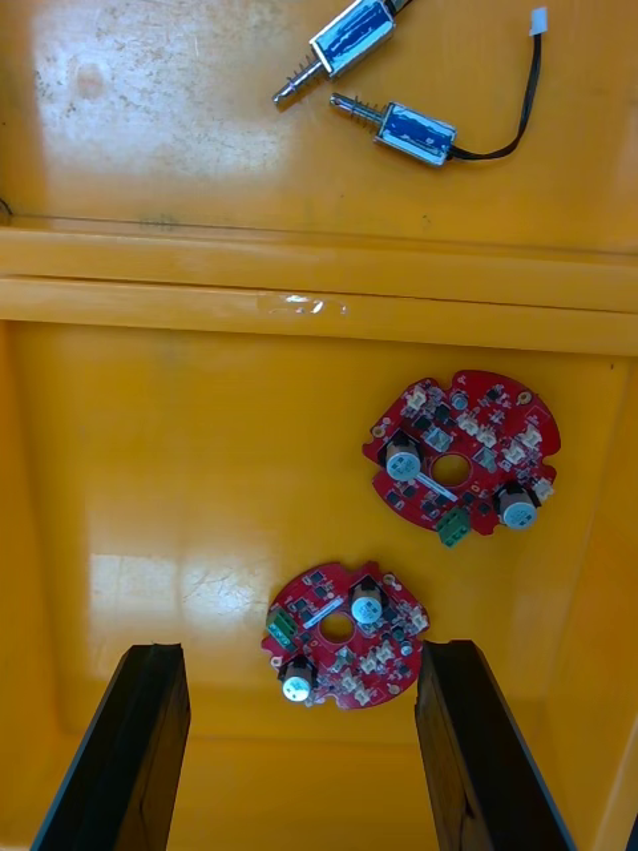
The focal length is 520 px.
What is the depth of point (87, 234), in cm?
17.4
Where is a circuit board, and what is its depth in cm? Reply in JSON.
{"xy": [382, 660], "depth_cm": 29.1}
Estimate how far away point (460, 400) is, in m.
0.244
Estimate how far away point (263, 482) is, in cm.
27.3
